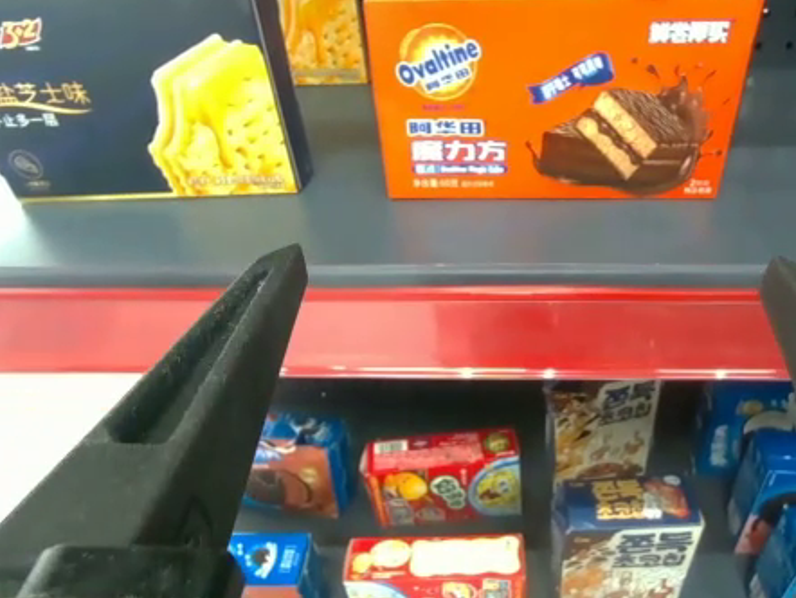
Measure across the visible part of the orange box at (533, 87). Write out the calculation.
Physical size ≈ 17.1 cm
Opposite edges: (373, 87), (742, 87)
Apparent size = 742 - 373 = 369 px
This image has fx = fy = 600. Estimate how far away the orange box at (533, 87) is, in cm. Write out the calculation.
Distance from the camera = focal length * physical size / apparent size = 600 * 17.1 / 369 = 27.8 cm
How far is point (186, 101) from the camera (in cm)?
29.4
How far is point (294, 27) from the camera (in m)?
0.43
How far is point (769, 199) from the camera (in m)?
0.32
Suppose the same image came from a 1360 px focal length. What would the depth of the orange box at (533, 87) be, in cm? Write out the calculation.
Distance from the camera = focal length * physical size / apparent size = 1360 * 17.1 / 369 = 63.0 cm
